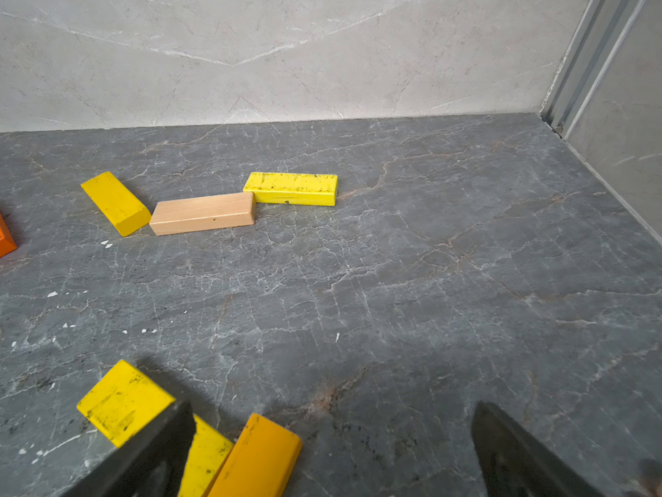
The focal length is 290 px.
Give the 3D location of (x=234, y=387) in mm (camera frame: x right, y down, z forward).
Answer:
(-59, 80, 180)

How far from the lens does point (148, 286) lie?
0.232 metres

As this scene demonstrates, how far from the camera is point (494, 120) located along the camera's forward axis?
37.6 cm

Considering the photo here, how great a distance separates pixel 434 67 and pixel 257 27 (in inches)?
8.82

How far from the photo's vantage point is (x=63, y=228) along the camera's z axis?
0.282 m

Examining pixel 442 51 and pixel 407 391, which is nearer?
pixel 407 391

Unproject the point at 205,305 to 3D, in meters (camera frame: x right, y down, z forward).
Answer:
(-0.094, 0.040, 0.219)

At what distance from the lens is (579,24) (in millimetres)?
332

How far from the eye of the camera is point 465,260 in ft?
0.760

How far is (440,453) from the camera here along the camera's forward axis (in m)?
0.151

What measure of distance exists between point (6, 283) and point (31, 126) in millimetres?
350

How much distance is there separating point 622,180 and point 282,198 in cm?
35.7

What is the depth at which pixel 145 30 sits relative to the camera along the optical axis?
36.6 cm

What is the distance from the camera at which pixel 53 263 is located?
9.97 inches

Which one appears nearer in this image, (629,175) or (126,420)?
(126,420)

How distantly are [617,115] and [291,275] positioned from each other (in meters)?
0.403

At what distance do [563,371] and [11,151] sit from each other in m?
0.623

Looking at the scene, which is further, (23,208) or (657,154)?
(23,208)

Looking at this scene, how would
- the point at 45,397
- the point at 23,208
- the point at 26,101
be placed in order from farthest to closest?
the point at 26,101
the point at 23,208
the point at 45,397

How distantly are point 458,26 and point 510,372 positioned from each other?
0.354 metres

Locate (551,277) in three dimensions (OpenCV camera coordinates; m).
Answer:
(0.168, 0.020, 0.217)

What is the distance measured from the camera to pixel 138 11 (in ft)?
1.161

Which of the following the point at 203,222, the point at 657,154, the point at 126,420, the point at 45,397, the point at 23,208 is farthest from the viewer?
the point at 23,208
